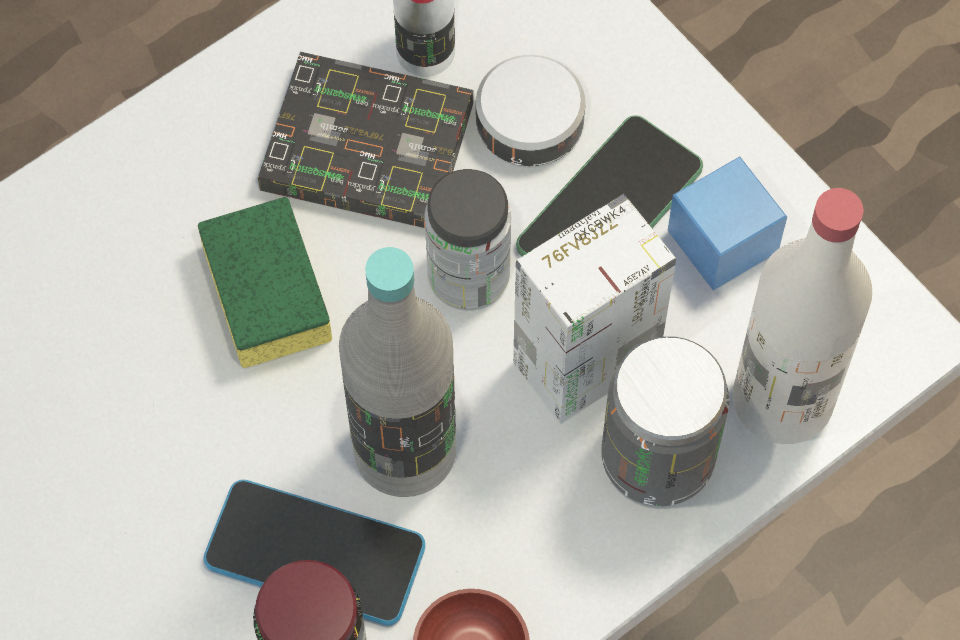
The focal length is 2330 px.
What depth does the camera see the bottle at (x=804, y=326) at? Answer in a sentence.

The depth is 1.54 metres.

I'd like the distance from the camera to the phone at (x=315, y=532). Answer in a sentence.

Its depth is about 1.68 metres.

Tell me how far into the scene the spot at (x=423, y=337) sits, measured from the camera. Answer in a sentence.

Its depth is about 1.51 metres.

